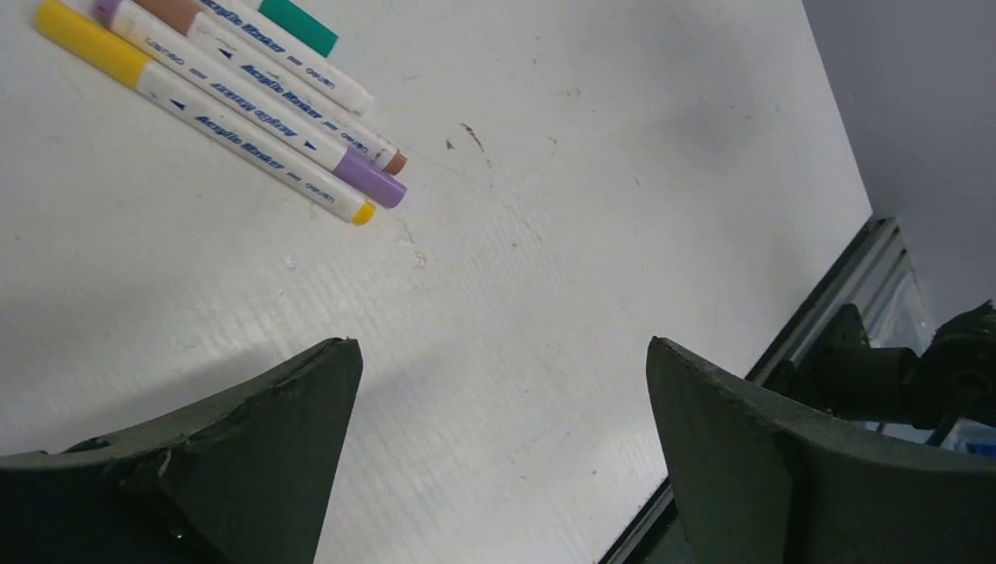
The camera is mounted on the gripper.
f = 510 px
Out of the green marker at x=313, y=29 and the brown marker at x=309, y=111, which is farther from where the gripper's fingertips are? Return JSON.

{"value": "green marker"}

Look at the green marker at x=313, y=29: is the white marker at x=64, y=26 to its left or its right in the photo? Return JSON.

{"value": "left"}

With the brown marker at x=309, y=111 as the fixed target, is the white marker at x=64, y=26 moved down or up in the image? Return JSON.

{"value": "down"}

